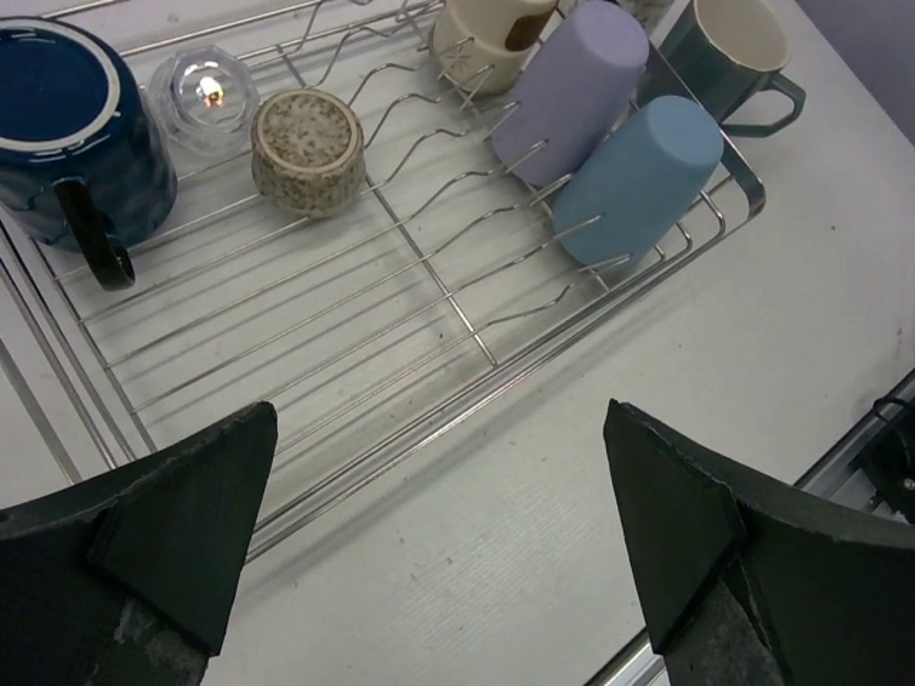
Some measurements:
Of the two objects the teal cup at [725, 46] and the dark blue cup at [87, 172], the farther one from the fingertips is the teal cup.
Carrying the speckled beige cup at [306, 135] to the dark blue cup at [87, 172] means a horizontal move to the left in the frame.
